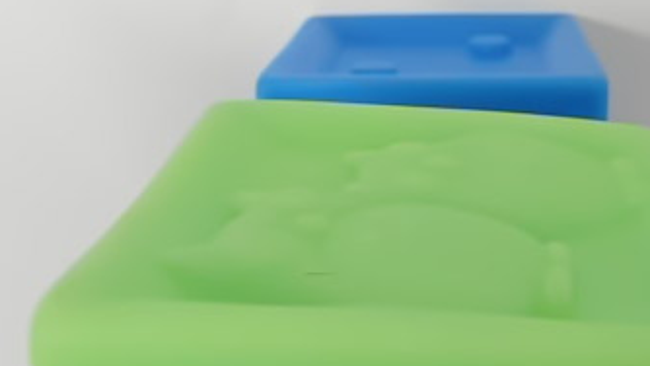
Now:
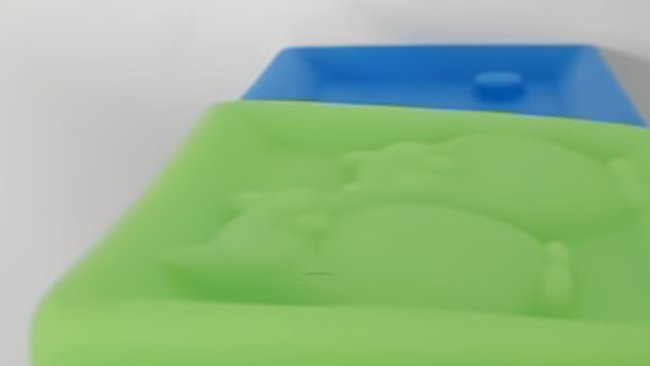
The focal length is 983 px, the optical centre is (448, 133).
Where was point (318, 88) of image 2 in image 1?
[336, 54]
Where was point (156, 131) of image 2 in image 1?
[203, 87]
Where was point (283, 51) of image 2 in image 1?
[310, 19]
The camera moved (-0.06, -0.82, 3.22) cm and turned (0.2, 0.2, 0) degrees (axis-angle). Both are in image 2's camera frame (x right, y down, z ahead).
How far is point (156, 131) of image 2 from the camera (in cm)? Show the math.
In image 1: (203, 87)
Lens distortion: small
With the camera's turn undone = (203, 87) rotated by (-0.2, -0.2, 0) degrees = (199, 90)
Shift in x = 199 - 156 = 43 px
Pixels from centre = 199 - 448 = -249 px
Depth = (focal length × move right - pixels from centre × move ahead) / shift = (983 × (-0.06) - (-249) × 3.22) / 43 = (-58.98 - (-801.78)) / 43 = 742.8 / 43 = 17.3 cm
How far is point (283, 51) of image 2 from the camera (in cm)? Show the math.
In image 1: (310, 19)
Lens distortion: small
With the camera's turn undone = (310, 19) rotated by (-0.2, -0.2, 0) degrees = (307, 22)
Shift in y = 22 - 51 = -29 px
Pixels from centre = 22 - 133 = -111 px
Depth = (focal length × move down - pixels from centre × move ahead) / shift = (983 × (-0.82) - (-111) × 3.22) / (-29) = (-806.06 - (-357.42)) / (-29) = -448.64 / (-29) = 15.5 cm
